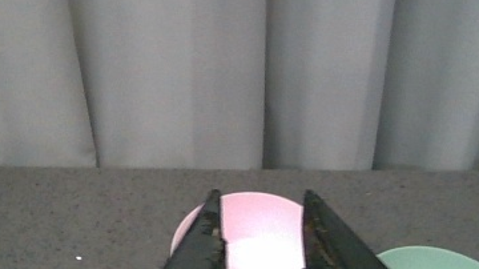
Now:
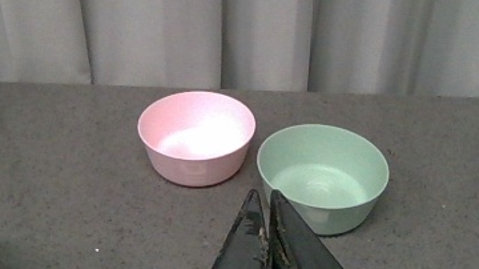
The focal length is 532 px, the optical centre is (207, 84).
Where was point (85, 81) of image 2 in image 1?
[89, 163]
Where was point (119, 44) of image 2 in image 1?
[131, 117]
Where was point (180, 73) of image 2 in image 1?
[212, 152]
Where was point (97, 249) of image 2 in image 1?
out of view
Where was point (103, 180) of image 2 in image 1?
out of view
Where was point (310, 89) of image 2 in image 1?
[373, 161]
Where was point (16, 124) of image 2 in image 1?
[0, 236]
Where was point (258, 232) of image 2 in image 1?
on the gripper
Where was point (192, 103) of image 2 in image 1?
[237, 206]
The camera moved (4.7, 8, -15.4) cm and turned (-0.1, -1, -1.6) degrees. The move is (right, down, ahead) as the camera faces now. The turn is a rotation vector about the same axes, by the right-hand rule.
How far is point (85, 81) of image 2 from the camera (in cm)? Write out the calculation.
Match in image 1: (89, 163)
Lens distortion: small
With the camera's turn undone = (89, 163) rotated by (0.1, 1, 1.6) degrees = (97, 159)
Disparity in y = 159 - 81 = 78 px
Pixels from centre = 159 - 84 = 75 px
Depth = (focal length * move down - pixels from centre * move ahead) / disparity = (532 * 8 - 75 * (-15.4)) / 78 = (4256 - (-1155)) / 78 = 5411 / 78 = 69.4 cm
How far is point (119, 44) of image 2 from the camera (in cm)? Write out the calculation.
Match in image 1: (131, 117)
Lens distortion: small
With the camera's turn undone = (131, 117) rotated by (0.1, 1, 1.6) degrees = (140, 114)
Disparity in y = 114 - 44 = 70 px
Pixels from centre = 114 - 84 = 30 px
Depth = (focal length * move down - pixels from centre * move ahead) / disparity = (532 * 8 - 30 * (-15.4)) / 70 = (4256 - (-462)) / 70 = 4718 / 70 = 67.4 cm
